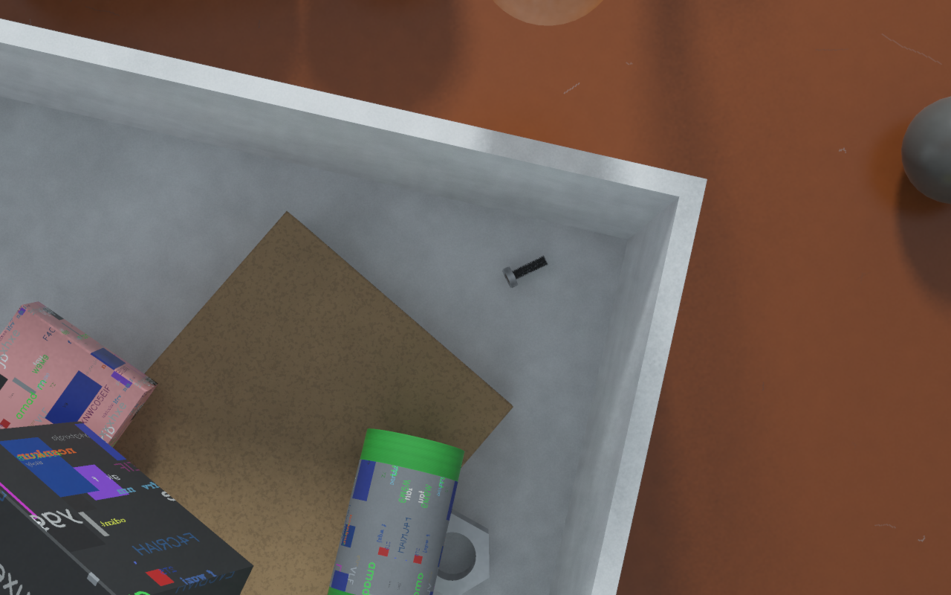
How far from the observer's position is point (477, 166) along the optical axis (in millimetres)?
534

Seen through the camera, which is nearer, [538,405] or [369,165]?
[369,165]

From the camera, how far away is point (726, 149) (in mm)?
665

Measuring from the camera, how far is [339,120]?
496 millimetres

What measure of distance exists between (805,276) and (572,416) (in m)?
0.148

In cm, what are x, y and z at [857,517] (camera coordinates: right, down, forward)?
(20.6, 11.8, 65.4)

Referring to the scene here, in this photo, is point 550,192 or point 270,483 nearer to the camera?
point 550,192

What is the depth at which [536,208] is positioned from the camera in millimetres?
622

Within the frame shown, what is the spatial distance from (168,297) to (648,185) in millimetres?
293

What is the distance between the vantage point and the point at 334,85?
668 mm

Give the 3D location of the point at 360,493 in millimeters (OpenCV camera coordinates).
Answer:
(-54, 91, 565)

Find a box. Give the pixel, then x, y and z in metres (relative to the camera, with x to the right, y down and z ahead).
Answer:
(295, 405), at (-0.091, 0.054, 0.611)

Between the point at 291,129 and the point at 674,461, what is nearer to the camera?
the point at 291,129

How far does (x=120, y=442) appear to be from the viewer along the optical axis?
2.000 ft

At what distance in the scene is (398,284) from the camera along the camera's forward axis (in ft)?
2.160

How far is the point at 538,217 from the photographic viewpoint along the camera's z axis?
2.147 ft

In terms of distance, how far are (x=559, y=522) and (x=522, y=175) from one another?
213 millimetres

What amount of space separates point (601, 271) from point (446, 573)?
18.2 centimetres
